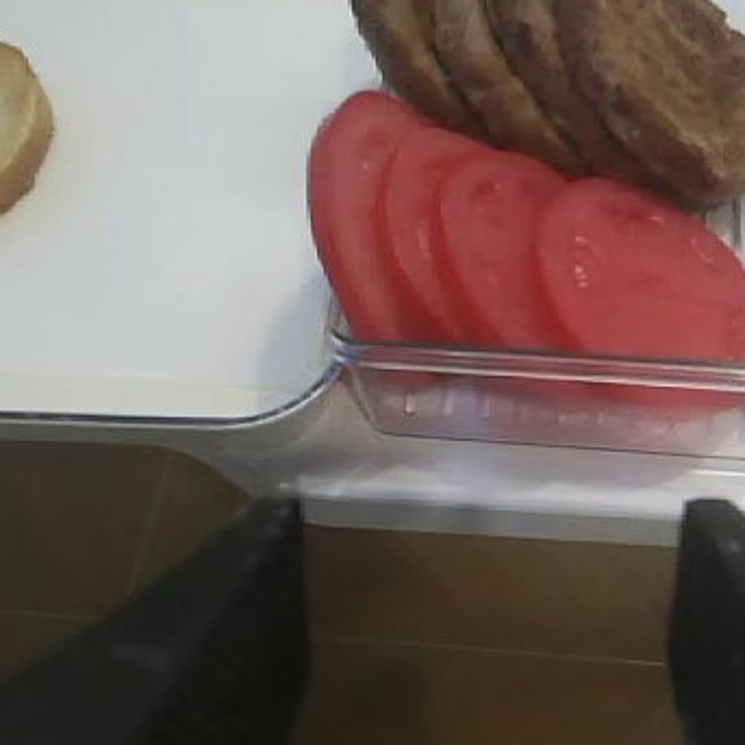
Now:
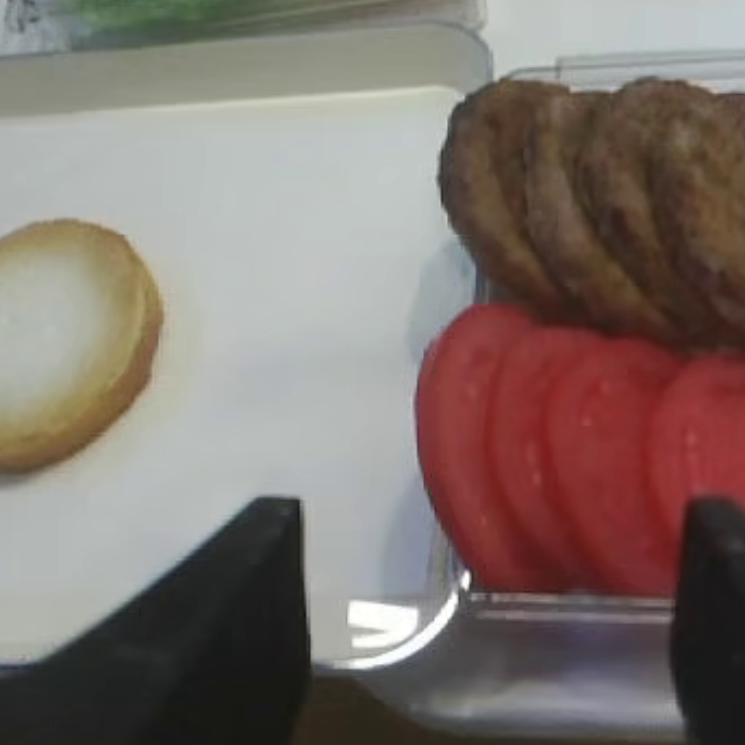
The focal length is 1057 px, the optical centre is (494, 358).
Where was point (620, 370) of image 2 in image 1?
[514, 178]
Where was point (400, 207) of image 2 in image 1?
[309, 58]
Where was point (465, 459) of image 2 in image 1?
[356, 218]
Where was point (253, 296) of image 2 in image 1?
[150, 122]
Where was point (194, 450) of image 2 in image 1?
[74, 253]
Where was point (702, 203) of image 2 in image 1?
[605, 24]
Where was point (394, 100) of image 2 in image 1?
out of view
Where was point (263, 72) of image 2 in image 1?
out of view
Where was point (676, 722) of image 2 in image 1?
[542, 514]
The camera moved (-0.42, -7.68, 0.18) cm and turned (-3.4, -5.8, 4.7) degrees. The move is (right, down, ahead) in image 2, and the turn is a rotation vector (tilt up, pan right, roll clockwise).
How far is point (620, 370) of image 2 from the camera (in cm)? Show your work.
Match in image 1: (514, 178)
Lens distortion: small
With the camera's turn undone = (514, 178) rotated by (3.4, 5.8, -4.7) degrees = (605, 106)
Parallax in y = 106 − 370 = -264 px
Pixels from centre = 106 − 358 = -252 px
Depth = (focal length × move down − pixels from centre × move ahead) ÷ parallax = (1057 × (-7.68) − (-252) × 0.18) ÷ (-264) = (-8117.76 − (-45.36)) ÷ (-264) = -8072.4 ÷ (-264) = 30.6 cm
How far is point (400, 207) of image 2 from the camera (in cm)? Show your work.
Match in image 1: (309, 58)
Lens distortion: small
With the camera's turn undone = (309, 58) rotated by (3.4, 5.8, -4.7) degrees = (389, 6)
Parallax in y = 6 − 207 = -201 px
Pixels from centre = 6 − 358 = -352 px
Depth = (focal length × move down − pixels from centre × move ahead) ÷ parallax = (1057 × (-7.68) − (-352) × 0.18) ÷ (-201) = (-8117.76 − (-63.36)) ÷ (-201) = -8054.4 ÷ (-201) = 40.1 cm
